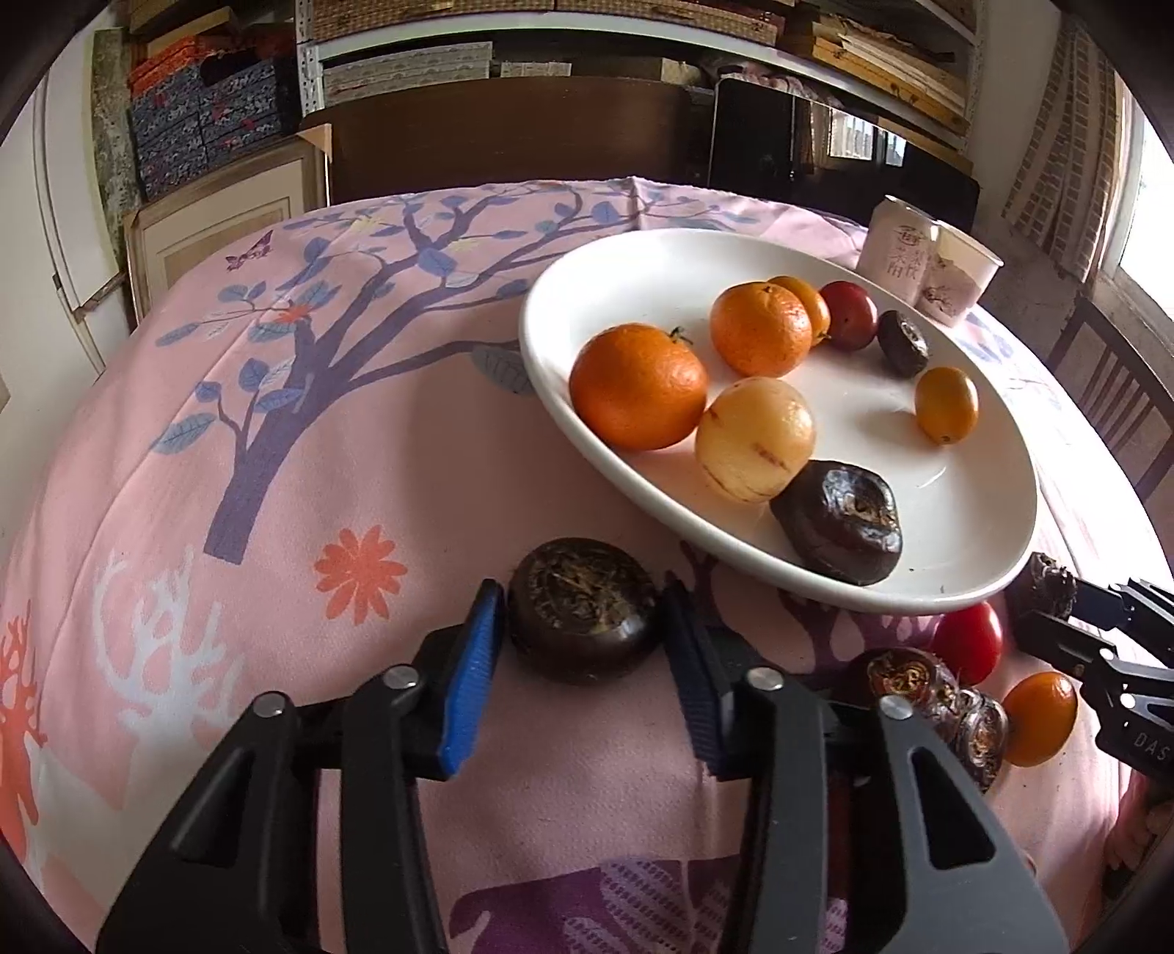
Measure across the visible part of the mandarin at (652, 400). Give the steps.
Real size: about 4.2 cm
Endpoints: (591, 339), (687, 435)
Apparent size = sqrt((687 - 591)^2 + (435 - 339)^2) = 136 px
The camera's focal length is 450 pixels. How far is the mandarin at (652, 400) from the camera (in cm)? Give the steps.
Distance from the camera = focal length * real size / apparent size = 450 * 4.2 / 136 = 13.9 cm
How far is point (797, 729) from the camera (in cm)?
6.1
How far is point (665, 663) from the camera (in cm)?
11.8
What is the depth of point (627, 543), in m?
0.14
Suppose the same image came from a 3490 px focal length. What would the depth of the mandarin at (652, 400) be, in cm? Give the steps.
Distance from the camera = focal length * real size / apparent size = 3490 * 4.2 / 136 = 107.8 cm
